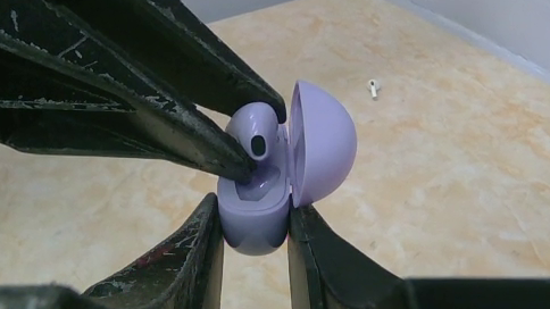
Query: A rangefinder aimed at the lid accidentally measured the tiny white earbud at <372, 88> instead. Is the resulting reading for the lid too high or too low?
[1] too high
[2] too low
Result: 1
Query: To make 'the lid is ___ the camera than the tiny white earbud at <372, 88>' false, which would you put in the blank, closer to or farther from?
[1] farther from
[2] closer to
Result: 1
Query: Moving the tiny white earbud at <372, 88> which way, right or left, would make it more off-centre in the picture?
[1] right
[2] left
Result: 1
